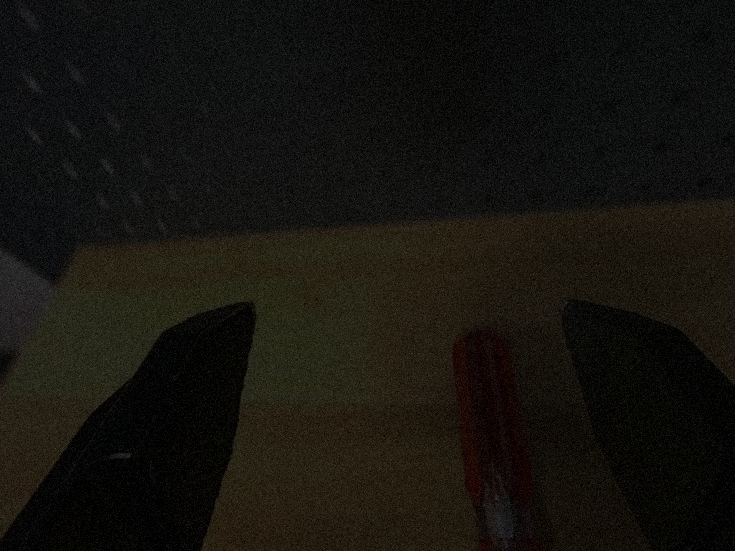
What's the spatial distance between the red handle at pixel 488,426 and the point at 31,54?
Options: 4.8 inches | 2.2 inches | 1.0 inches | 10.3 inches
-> 10.3 inches
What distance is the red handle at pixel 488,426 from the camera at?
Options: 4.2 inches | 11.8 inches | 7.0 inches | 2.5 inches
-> 7.0 inches
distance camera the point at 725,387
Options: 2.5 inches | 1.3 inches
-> 2.5 inches
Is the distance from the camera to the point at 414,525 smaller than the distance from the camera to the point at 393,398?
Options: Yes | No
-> Yes
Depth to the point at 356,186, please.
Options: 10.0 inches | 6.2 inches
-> 10.0 inches
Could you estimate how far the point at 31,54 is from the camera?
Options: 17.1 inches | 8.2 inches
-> 8.2 inches
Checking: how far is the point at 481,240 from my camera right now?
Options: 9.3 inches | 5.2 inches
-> 9.3 inches
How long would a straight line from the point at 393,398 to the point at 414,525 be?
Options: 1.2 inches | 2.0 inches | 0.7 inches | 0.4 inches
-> 2.0 inches
